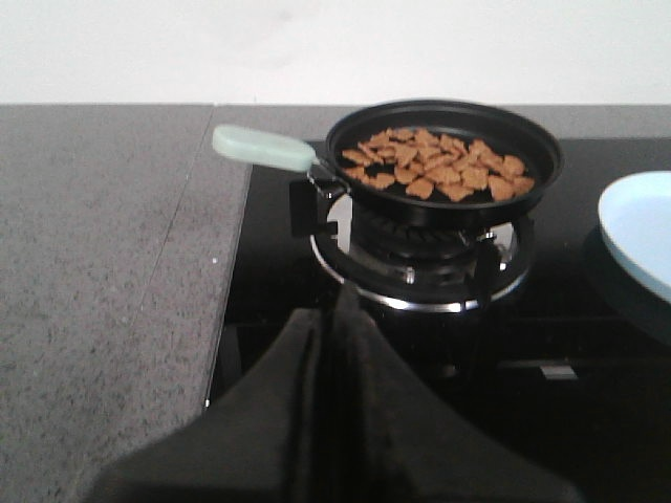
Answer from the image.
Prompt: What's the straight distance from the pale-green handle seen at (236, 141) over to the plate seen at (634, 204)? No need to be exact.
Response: Around 0.34 metres

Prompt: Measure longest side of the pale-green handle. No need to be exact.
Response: Around 0.06 metres

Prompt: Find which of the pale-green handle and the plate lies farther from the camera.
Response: The plate

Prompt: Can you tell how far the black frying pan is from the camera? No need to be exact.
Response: Around 0.41 metres

